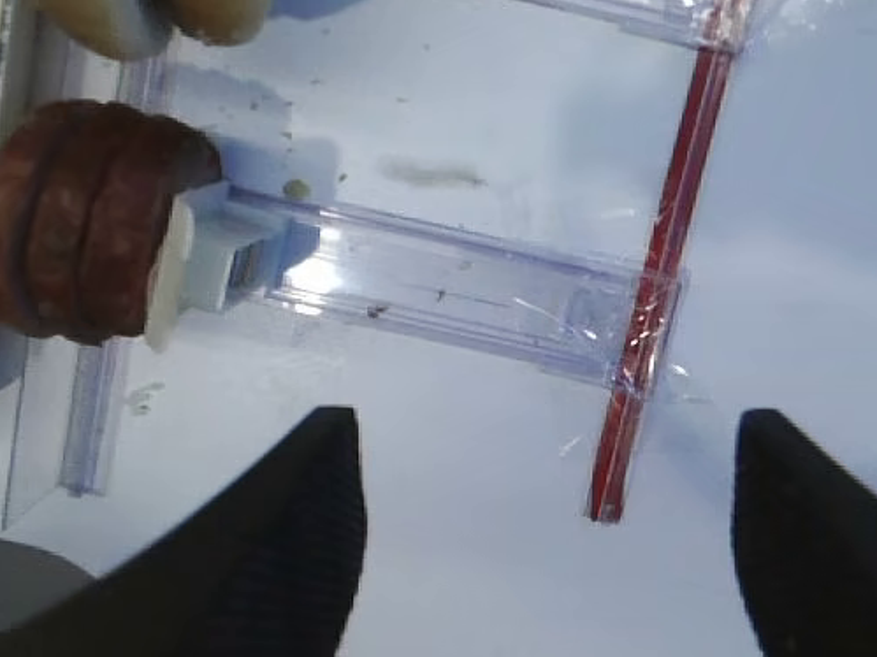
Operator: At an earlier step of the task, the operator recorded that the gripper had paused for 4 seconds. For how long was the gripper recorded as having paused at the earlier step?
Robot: The gripper was recorded as having paused for 4 seconds.
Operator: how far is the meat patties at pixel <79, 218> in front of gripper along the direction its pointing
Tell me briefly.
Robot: About 9.6 centimetres along the axis.
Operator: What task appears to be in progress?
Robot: The gripper appears to be working with food items held in a clear plastic rack.
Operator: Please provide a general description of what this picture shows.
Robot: The picture shows a close view of a white surface with clear plastic rails, a narrow strip, a ridged rounded item at the left, scattered crumbs, and two dark gripper fingers at the lower edge.
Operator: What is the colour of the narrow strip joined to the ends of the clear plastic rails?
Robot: Dark red
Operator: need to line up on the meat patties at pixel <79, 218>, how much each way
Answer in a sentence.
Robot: It needs 11.2 centimetres left and 0.2 centimetres up.
